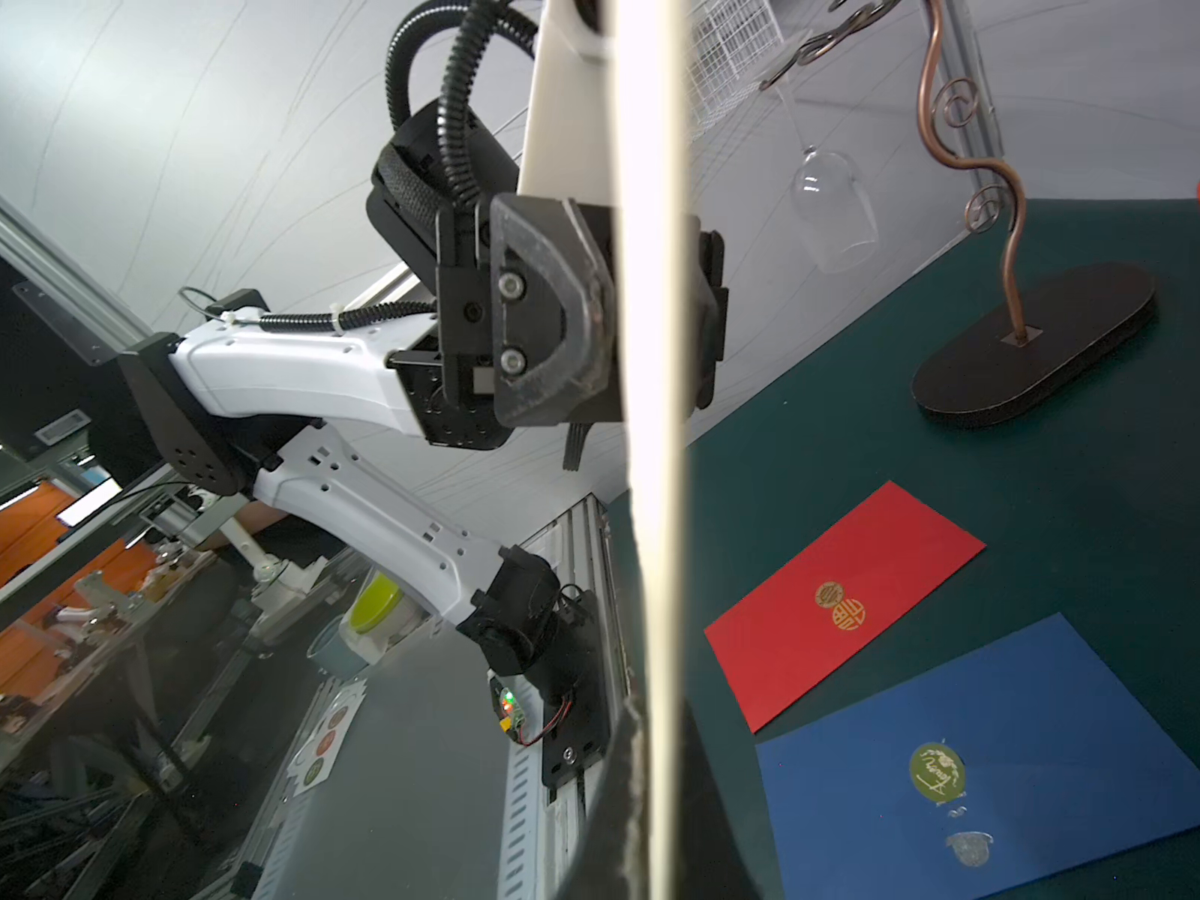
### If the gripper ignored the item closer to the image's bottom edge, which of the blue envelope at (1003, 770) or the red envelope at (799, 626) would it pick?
the red envelope

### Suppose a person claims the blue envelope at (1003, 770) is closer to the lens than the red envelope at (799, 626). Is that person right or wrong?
right

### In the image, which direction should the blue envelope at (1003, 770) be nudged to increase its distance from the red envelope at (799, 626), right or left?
right

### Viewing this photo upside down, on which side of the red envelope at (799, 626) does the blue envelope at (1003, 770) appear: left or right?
left

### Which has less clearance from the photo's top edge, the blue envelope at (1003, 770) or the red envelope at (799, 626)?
the red envelope

